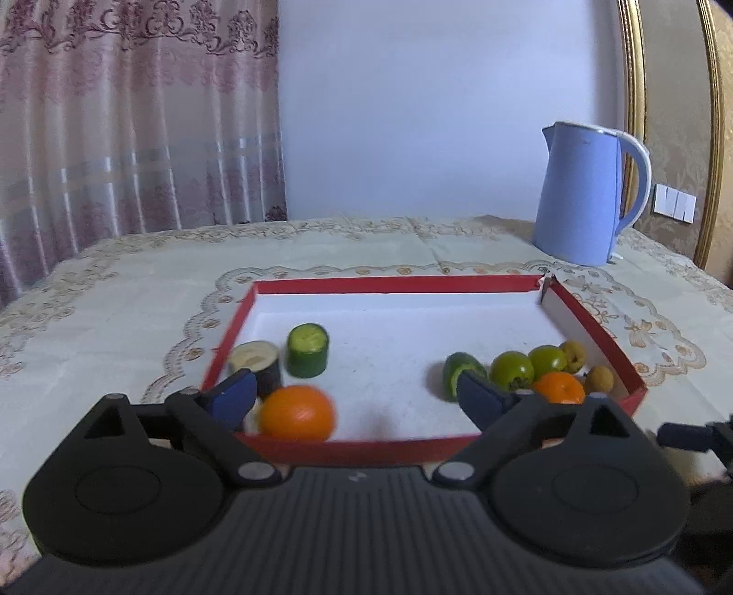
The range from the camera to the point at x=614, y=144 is 389 millimeters.
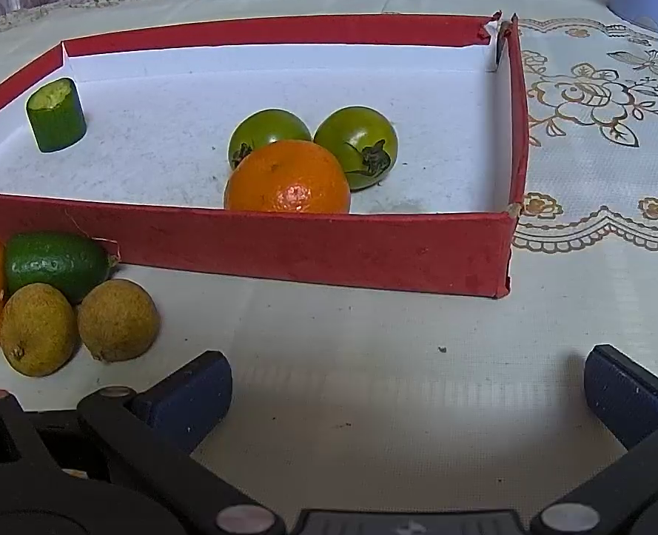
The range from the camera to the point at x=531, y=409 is 143 millimeters.
